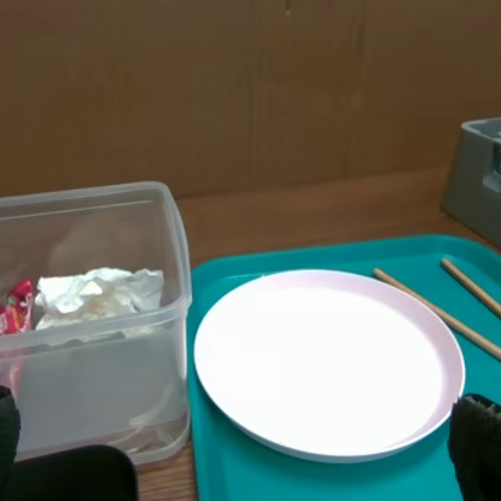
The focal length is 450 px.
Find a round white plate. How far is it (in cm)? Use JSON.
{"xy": [329, 361], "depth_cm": 33.5}
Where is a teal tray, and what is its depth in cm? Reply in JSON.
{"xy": [245, 472], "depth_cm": 26.5}
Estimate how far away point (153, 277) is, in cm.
35.8
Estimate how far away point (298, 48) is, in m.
0.56
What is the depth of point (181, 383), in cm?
27.4
